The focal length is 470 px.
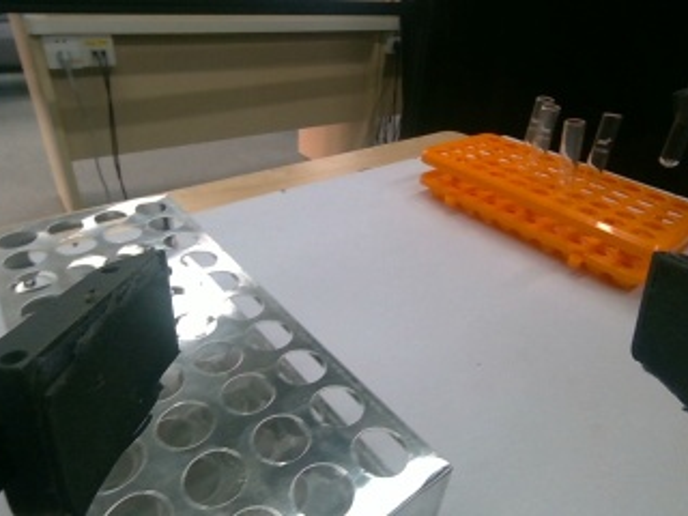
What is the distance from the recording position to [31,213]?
5.964 ft

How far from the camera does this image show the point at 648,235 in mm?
359

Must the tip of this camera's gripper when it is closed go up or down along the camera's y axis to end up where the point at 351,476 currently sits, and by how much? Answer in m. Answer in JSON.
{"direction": "down", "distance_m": 0.067}

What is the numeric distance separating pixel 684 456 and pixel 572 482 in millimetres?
71

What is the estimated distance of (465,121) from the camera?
157.9cm

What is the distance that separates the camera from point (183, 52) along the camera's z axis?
4.812 feet

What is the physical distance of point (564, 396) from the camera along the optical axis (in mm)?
275

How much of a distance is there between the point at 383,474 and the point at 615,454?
0.166 metres

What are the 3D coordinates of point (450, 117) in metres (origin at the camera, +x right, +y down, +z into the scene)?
(0.360, -0.476, 1.566)

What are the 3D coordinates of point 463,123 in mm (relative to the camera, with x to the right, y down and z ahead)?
(407, -458, 1580)

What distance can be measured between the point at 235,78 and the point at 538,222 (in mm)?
1430

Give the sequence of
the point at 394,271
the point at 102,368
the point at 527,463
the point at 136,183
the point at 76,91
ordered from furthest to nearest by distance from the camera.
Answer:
the point at 136,183 > the point at 76,91 > the point at 394,271 > the point at 527,463 > the point at 102,368

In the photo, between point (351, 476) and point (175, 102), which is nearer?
point (351, 476)

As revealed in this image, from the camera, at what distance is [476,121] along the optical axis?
5.026ft

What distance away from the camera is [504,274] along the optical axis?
1.266 ft

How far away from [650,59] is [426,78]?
0.657 metres

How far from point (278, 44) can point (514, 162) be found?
54.32 inches

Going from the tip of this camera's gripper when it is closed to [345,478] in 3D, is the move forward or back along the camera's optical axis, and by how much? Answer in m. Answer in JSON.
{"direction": "forward", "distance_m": 0.035}

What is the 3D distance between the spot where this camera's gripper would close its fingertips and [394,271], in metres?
0.269

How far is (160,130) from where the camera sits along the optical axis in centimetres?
154.0

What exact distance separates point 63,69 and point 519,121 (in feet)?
4.312

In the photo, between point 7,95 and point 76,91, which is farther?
point 7,95

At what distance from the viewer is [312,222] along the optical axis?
0.440 m

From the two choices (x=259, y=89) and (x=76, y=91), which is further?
(x=259, y=89)

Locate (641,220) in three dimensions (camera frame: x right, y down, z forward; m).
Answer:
(0.245, -0.031, 0.376)

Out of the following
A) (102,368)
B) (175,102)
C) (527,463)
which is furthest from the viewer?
(175,102)

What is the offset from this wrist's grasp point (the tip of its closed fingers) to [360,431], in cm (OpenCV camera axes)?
(-0.7, 5.8, 5.1)
